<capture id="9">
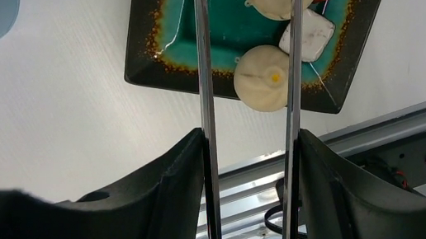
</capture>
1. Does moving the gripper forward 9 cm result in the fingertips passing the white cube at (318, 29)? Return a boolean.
false
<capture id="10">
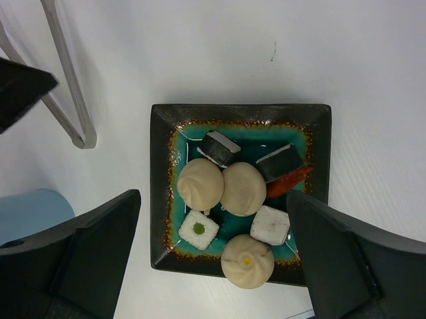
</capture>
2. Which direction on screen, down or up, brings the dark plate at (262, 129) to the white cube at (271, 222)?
down
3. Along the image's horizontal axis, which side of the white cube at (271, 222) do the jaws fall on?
left
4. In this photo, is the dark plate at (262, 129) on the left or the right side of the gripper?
right
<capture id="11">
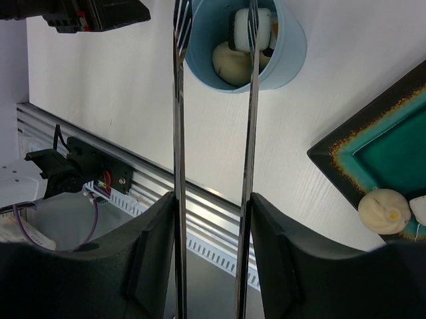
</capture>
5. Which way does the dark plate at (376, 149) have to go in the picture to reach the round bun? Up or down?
down
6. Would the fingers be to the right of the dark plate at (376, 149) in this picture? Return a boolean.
false
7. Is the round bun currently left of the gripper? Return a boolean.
false
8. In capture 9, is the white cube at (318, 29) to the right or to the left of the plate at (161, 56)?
right
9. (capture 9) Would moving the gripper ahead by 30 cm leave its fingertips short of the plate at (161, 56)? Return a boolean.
false
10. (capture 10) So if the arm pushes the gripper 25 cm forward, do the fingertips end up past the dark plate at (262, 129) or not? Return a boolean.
true
